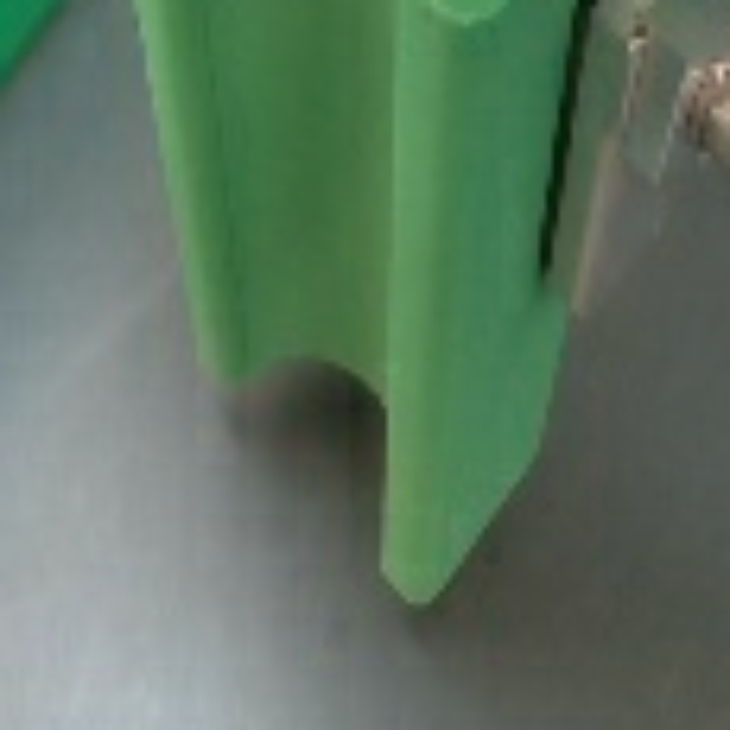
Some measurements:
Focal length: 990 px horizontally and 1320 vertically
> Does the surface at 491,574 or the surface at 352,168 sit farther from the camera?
surface at 491,574
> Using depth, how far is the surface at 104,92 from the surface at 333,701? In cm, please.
13
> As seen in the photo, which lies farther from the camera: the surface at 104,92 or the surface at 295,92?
surface at 104,92
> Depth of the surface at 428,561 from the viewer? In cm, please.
16
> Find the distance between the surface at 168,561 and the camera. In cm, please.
19
